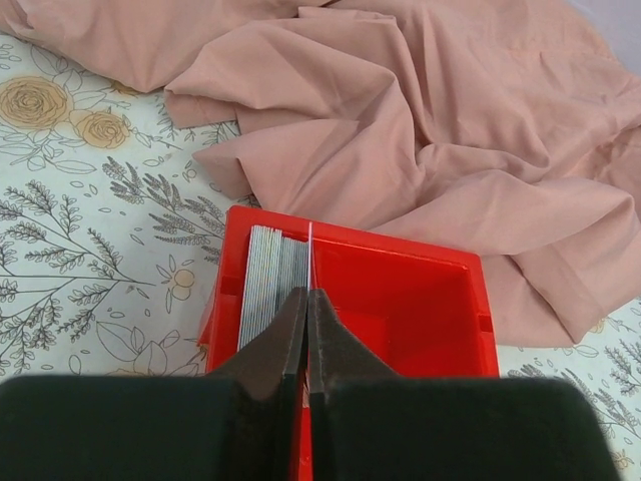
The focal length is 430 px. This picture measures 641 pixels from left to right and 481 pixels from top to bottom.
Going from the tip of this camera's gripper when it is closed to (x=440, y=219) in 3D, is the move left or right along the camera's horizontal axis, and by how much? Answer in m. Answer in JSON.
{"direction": "right", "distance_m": 0.060}

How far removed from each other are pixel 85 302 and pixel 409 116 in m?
0.193

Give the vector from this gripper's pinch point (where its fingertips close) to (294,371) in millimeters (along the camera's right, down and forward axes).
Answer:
(-1, 4, -69)

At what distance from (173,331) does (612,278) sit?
24.3 centimetres

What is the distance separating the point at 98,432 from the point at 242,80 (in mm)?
243

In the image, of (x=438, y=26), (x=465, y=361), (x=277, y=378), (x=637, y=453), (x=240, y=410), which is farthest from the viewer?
(x=637, y=453)

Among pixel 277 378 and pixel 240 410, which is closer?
pixel 240 410

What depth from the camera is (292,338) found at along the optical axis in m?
0.099

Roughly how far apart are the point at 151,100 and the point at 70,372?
6.54 inches

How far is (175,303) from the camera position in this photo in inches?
8.71

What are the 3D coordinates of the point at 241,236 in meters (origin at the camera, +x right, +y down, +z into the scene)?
(-0.030, -0.001, 0.165)

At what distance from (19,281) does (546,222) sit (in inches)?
9.92

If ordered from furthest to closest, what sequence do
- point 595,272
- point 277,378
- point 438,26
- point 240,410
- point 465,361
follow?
point 438,26 > point 595,272 > point 465,361 > point 277,378 > point 240,410

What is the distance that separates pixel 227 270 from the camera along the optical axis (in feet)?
0.514

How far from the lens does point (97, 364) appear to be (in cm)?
19.7

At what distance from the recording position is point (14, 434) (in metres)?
0.030

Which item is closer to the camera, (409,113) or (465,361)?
(465,361)

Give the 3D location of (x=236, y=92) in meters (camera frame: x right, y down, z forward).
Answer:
(-0.048, -0.085, 0.247)

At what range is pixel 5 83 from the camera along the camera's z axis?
24.1cm

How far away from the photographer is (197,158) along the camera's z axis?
0.757ft

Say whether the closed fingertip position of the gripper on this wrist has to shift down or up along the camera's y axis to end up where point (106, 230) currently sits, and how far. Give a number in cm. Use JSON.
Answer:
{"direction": "up", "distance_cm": 2.5}

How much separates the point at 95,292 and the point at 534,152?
0.245 metres

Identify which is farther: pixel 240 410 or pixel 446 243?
pixel 446 243

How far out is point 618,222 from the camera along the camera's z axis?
0.732 feet

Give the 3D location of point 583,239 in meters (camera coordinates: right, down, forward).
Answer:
(0.137, 0.000, 0.224)

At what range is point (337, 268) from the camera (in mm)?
200

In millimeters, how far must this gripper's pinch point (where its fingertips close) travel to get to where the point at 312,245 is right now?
38
